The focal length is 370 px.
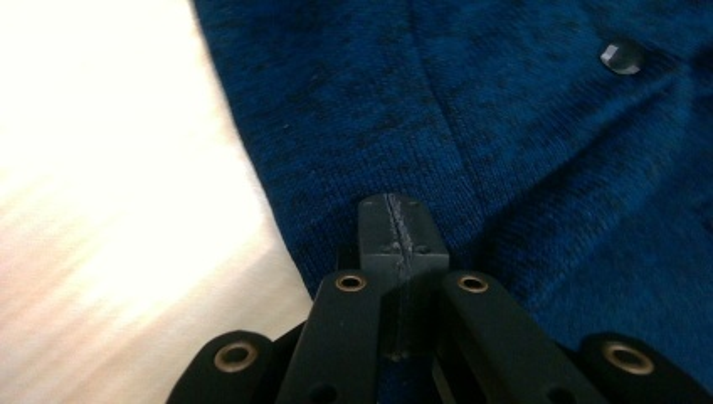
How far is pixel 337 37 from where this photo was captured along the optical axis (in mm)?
113

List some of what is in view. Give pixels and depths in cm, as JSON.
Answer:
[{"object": "garment", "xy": [538, 143], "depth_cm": 11.0}]

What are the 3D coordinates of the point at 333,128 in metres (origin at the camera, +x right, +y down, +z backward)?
(-0.006, -0.021, -0.104)

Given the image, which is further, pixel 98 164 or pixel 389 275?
pixel 98 164

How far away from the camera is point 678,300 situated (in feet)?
0.34

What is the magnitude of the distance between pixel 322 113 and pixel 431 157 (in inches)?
1.33

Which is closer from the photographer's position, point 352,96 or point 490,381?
point 490,381

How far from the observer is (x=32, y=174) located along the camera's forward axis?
115 millimetres

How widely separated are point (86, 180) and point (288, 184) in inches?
2.74

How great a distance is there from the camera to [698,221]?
0.12 metres

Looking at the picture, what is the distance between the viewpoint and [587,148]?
111 mm

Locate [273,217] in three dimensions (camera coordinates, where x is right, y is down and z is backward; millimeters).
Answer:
(-24, 5, -105)

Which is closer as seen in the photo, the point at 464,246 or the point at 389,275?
the point at 389,275

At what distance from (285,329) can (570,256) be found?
82 mm

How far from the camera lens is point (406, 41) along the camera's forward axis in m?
0.11

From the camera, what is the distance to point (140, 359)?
105 millimetres

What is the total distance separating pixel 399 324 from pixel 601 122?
3.59 inches

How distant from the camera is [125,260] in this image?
0.363ft
